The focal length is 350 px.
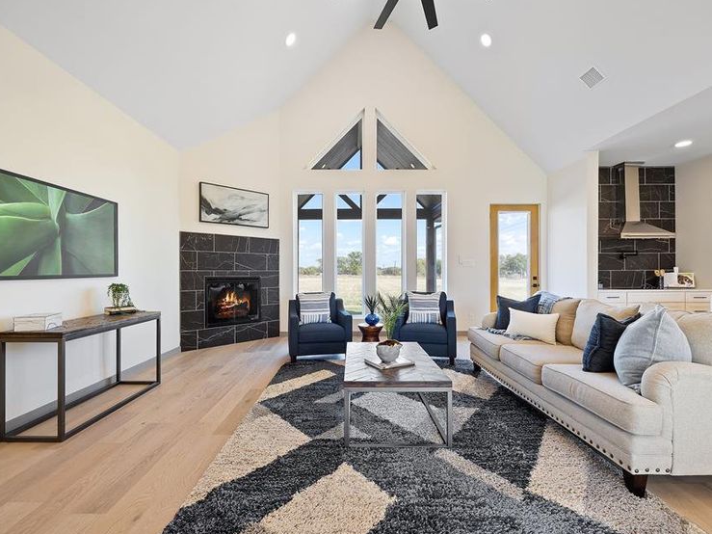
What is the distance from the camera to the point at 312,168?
5.93 metres

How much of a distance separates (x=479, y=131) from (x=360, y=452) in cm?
548

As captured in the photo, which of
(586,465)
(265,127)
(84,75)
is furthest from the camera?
(265,127)

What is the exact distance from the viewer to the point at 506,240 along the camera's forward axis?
6.04 meters

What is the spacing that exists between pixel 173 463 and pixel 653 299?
19.7 feet

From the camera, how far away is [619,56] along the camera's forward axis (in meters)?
3.55

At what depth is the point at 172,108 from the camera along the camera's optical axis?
13.4 ft

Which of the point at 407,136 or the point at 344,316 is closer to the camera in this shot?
the point at 344,316

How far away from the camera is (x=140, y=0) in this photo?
2.89 m

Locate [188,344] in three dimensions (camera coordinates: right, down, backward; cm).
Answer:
(-231, 107, -479)

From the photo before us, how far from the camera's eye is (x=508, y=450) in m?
2.20

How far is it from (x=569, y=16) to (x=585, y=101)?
1018 millimetres

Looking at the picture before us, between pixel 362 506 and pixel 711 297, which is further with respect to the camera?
pixel 711 297

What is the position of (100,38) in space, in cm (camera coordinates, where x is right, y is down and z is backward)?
(-211, -189, -289)

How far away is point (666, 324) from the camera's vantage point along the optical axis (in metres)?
2.03

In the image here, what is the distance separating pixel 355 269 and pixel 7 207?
14.4ft

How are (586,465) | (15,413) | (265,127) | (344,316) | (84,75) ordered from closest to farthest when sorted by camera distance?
1. (586,465)
2. (15,413)
3. (84,75)
4. (344,316)
5. (265,127)

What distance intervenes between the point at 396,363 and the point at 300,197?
415 centimetres

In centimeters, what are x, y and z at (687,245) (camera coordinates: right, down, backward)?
(502, -33, -544)

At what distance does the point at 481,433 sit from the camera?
2430 mm

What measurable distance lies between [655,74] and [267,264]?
17.0 feet

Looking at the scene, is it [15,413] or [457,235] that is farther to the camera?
[457,235]

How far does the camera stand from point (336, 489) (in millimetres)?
1788
